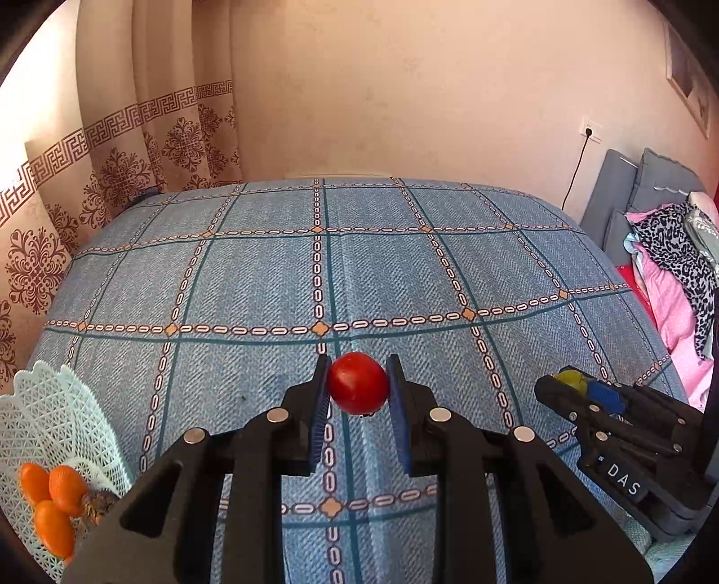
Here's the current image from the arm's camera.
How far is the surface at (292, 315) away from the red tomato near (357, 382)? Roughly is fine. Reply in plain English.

Straight-line distance, the surface at (292, 315) to the red tomato near (357, 382): 122mm.

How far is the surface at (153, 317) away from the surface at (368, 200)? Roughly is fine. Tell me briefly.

Straight-line distance, the surface at (153, 317) to the surface at (368, 200): 290mm.

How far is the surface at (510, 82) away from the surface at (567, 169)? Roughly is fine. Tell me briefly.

Straight-line distance, the surface at (510, 82) to the surface at (567, 169): 511mm.

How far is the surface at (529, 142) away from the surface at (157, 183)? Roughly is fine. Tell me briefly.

Straight-line distance, the surface at (529, 142) to the surface at (157, 183): 1266mm.

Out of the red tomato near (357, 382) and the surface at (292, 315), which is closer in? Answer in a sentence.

Looking at the red tomato near (357, 382) and the surface at (292, 315), what sits nearer the lens is the red tomato near (357, 382).

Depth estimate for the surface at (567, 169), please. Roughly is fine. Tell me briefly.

The camera is separated from the surface at (567, 169) by 916mm.

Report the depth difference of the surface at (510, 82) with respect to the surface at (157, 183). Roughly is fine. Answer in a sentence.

The extra depth of the surface at (510, 82) over the surface at (157, 183) is 266mm.

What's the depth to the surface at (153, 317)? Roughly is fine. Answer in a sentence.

From the viewpoint of this photo, the surface at (153, 317) is 195mm away.

